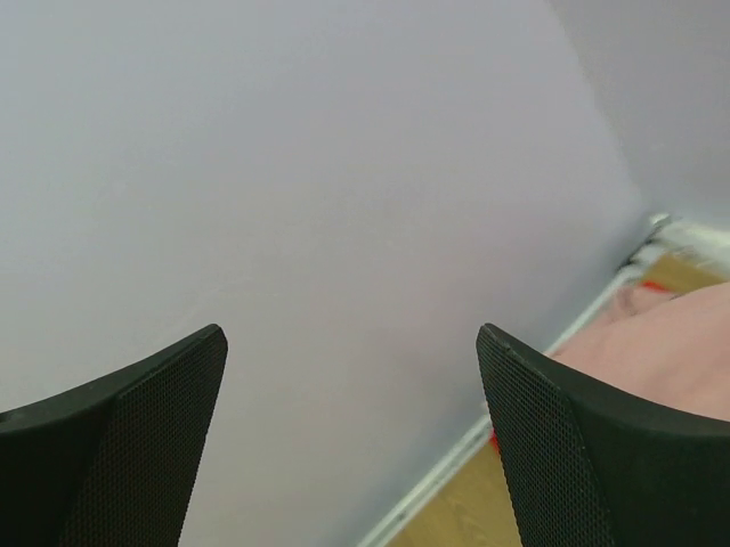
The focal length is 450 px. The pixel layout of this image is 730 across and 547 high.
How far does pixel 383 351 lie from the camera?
0.427 m

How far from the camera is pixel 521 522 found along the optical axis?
110mm

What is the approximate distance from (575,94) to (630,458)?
39.6 centimetres

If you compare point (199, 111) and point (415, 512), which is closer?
point (199, 111)

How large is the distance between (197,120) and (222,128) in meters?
0.016

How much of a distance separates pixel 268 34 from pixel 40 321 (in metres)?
0.247

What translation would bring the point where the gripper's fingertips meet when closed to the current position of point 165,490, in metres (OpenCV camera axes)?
(-0.042, 0.032, -0.044)

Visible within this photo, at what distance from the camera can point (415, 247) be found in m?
0.390

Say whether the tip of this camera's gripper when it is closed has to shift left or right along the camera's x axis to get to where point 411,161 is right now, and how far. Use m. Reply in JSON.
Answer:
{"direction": "right", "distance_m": 0.041}

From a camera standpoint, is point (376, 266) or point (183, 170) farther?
point (376, 266)

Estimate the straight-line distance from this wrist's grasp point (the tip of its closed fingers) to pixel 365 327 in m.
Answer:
0.259

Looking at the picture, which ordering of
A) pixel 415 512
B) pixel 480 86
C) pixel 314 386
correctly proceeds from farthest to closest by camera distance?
pixel 415 512 → pixel 314 386 → pixel 480 86

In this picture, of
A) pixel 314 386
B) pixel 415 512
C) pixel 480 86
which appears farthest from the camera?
pixel 415 512

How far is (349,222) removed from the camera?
1.170ft

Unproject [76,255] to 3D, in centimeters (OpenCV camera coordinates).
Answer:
(-19.4, -1.5, 29.5)

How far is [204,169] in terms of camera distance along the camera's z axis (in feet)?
0.987

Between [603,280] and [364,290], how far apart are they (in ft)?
0.945

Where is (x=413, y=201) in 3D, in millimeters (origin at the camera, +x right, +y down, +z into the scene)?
(38, -64, 370)

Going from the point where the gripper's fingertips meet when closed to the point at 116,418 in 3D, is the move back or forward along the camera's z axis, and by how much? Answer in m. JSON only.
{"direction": "back", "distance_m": 0.063}

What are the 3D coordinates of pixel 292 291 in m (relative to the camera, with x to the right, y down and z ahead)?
(-0.061, 0.010, 0.365)

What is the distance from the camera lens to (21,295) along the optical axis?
0.961 feet

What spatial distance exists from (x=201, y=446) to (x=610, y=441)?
0.105 m

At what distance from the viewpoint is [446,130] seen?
35.3 centimetres

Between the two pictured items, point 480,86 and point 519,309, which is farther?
point 519,309

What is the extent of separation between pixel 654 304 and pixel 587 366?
82 millimetres

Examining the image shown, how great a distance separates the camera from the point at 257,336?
371 millimetres

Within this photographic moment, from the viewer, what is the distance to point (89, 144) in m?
0.271
